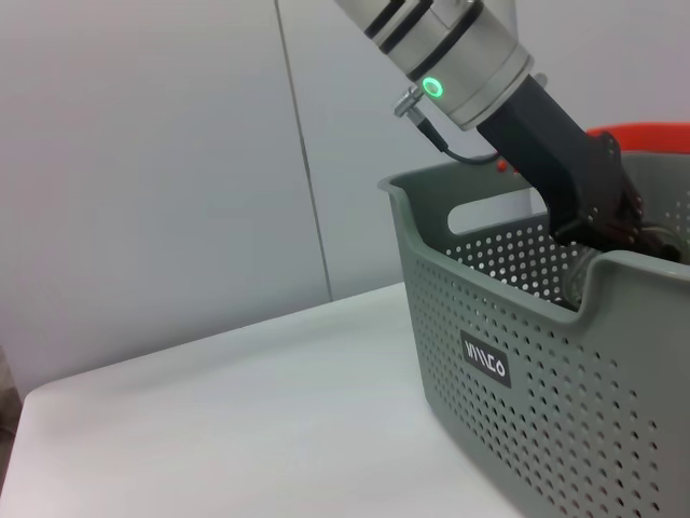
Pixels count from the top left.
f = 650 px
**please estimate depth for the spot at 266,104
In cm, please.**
80.7cm

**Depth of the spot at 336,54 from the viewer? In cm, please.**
81.9cm

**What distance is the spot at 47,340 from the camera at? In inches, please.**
31.1in

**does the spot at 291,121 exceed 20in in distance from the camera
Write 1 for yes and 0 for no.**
1

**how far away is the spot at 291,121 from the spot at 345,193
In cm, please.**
11.9cm

